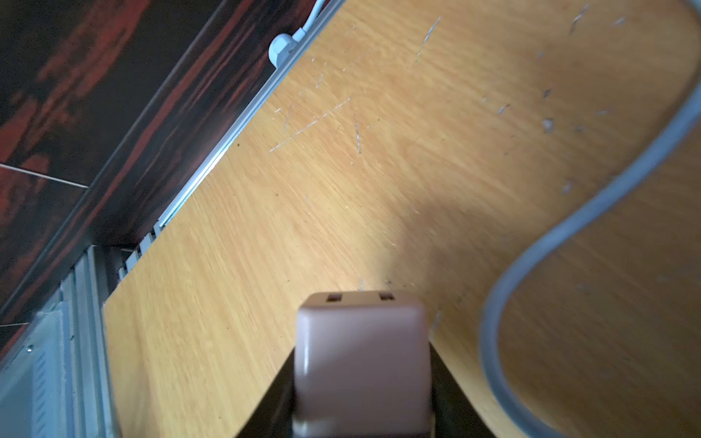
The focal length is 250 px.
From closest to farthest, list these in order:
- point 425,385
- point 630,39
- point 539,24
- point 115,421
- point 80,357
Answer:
point 425,385
point 630,39
point 539,24
point 115,421
point 80,357

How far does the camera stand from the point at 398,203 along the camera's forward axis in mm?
155

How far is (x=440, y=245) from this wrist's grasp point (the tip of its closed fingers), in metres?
0.07

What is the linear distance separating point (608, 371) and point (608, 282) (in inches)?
1.32

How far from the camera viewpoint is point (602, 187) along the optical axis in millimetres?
114

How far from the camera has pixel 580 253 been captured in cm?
11.2

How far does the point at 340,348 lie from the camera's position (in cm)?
7.1

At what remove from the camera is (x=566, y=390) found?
10.4cm

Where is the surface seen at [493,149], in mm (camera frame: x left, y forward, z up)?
(-78, 139, 35)

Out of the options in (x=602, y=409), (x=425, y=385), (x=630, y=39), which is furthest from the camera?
(x=630, y=39)

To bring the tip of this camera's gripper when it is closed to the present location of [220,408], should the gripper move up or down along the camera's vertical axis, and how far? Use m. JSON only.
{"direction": "down", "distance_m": 0.080}

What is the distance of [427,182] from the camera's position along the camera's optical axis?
0.15 meters

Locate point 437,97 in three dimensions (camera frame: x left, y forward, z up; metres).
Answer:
(-0.054, 0.161, 0.073)

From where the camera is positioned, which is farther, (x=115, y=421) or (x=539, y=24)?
(x=115, y=421)

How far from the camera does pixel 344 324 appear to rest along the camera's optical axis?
72mm

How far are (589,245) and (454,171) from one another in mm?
70

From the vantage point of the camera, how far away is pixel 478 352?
0.12 m

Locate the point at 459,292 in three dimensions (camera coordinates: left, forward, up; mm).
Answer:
(-55, 129, -37)

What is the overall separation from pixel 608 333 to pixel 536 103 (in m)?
0.11

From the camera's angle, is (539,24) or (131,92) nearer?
(539,24)

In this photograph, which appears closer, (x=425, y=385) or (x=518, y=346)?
(x=425, y=385)

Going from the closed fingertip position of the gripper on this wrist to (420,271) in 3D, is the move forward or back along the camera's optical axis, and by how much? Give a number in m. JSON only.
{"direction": "forward", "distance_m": 0.046}

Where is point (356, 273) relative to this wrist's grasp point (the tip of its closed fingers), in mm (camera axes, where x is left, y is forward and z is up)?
(4, 62, 18)

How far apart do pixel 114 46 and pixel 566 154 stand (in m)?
0.35

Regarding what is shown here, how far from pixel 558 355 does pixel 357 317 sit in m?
0.10

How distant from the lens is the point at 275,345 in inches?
6.72

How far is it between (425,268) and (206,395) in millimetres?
189
